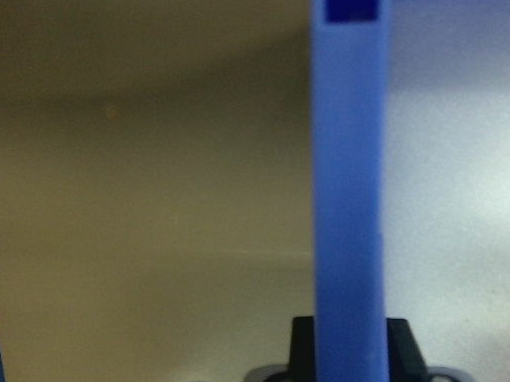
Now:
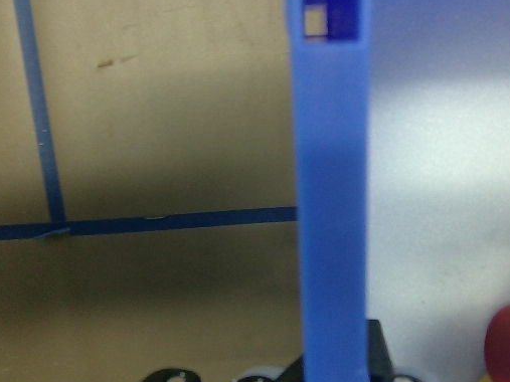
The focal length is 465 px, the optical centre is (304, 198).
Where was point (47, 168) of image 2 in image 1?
out of view
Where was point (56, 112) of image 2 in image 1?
out of view
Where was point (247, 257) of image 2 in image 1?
out of view
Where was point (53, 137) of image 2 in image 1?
out of view
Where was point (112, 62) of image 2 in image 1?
out of view
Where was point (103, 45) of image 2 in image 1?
out of view
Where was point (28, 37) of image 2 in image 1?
out of view
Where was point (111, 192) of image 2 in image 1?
out of view
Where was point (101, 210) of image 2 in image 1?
out of view
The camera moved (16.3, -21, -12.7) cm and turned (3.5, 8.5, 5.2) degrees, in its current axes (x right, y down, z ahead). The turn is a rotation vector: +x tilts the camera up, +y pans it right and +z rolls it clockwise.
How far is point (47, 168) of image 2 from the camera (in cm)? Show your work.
Match in image 1: out of view, so can't triangulate
Estimated depth ≈ 29.8 cm
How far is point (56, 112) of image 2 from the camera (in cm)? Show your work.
Match in image 1: out of view, so can't triangulate
Estimated depth ≈ 29.1 cm
